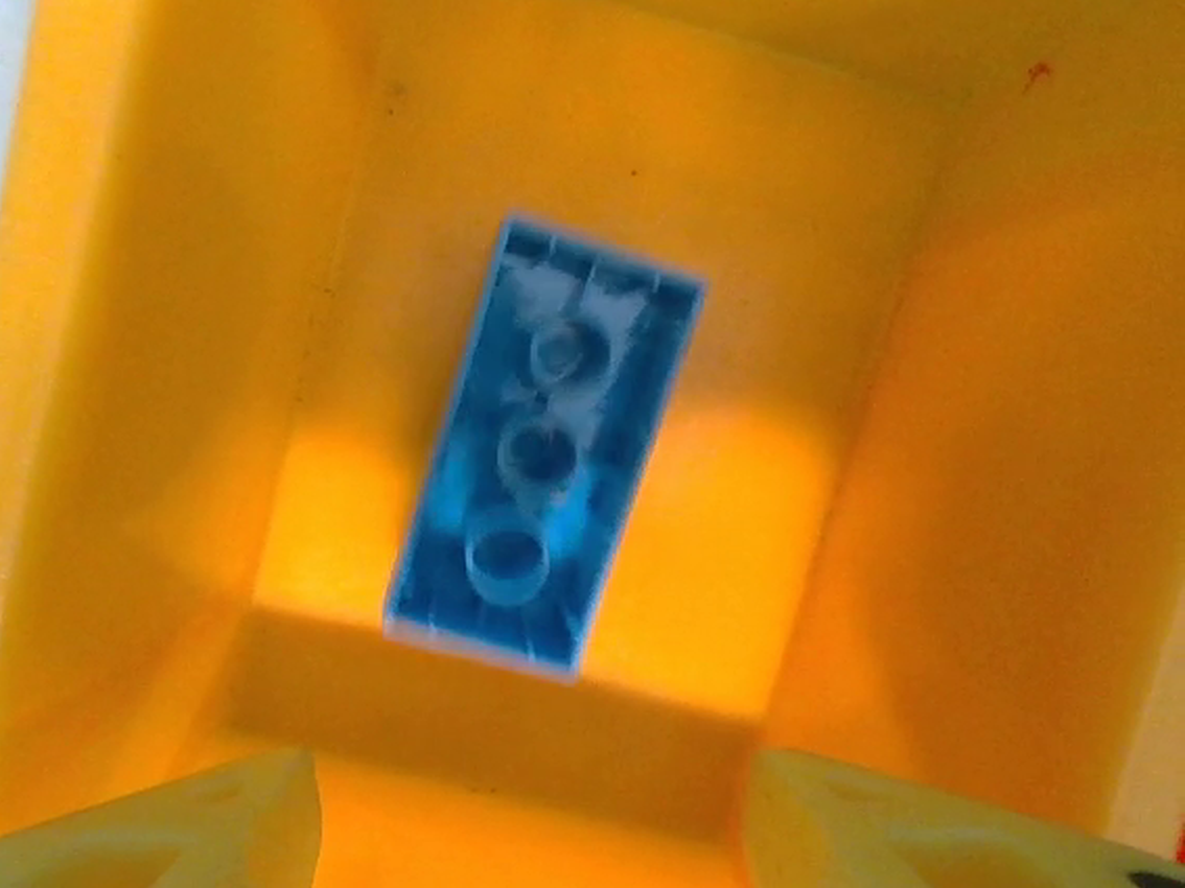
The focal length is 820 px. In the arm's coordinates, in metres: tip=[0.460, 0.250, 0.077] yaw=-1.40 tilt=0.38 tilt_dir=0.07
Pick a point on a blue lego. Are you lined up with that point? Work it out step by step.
Blue lego: at (584, 326)
Going straight down, the gripper lands at: (516, 650)
Gap right in the image: about 0.010 m
Gap up in the image: about 0.056 m
Image right, in the arm's axes = (cos(yaw), sin(yaw)) = (cos(-1.40), sin(-1.40)) = (0.170, -0.985)
Image up, in the arm's axes = (-sin(yaw), cos(yaw)) = (0.985, 0.170)
Move = gap right * image right + gap up * image up = 0.010 * (0.170, -0.985) + 0.056 * (0.985, 0.170) = (0.057, 0.000) m
Goal = tip + move = (0.460, 0.250) + (0.057, 0.000) = (0.517, 0.250) m
Distance to move = sqrt(0.057^2 + 0.000^2) = 0.057 m
Lined up (within 0.02 m)? 0.057 >= 0.02, so no
